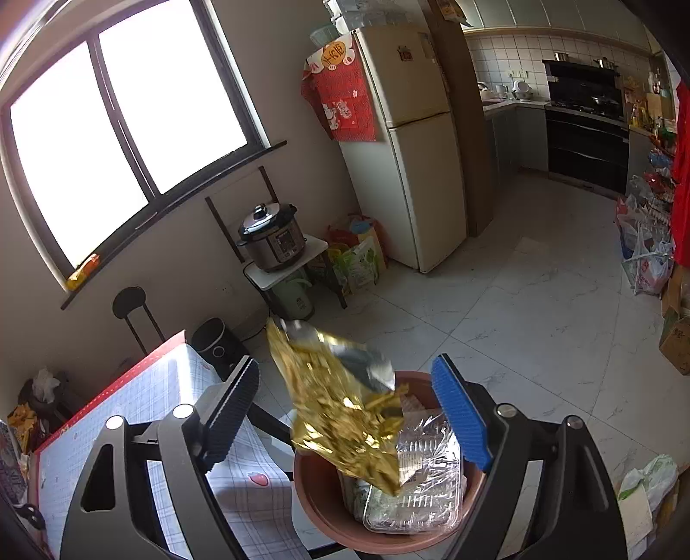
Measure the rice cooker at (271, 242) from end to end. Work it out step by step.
True size ≈ 31.5 cm
Edge pixels: (261, 203), (278, 269)
Size in pixels = √((278 - 261)² + (269 - 203)²) = 68 px
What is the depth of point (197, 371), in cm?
45.9
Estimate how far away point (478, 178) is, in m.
1.434
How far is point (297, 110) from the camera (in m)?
1.271
